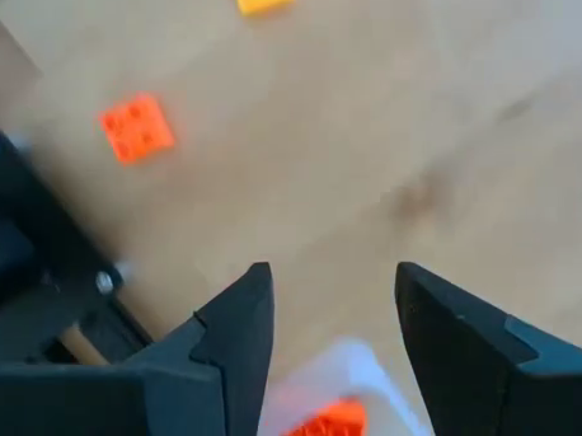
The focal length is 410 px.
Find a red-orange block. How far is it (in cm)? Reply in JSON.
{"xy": [134, 123], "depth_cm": 24.6}
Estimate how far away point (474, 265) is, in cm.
28.4
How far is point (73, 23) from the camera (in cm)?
24.7
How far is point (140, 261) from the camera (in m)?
0.280
